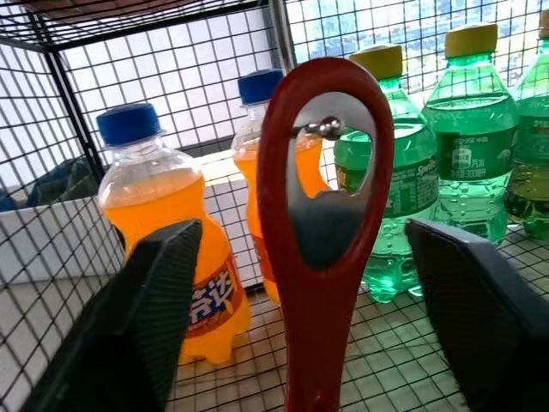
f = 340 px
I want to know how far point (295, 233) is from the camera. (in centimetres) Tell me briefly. Estimated at 7.9 cm.
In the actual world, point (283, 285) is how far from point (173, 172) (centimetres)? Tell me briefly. Estimated: 12.3 cm.
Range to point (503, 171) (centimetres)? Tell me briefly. About 23.3 cm from the camera.
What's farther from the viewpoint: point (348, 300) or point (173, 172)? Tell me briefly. I'd go with point (173, 172).
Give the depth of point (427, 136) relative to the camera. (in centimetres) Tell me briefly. I'd say 21.0 cm.
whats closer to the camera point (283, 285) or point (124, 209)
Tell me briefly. The nearer one is point (283, 285).
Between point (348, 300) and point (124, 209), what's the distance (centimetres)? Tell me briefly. Around 13.3 cm.
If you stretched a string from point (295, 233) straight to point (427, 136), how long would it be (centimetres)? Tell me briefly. I'd say 16.6 cm.
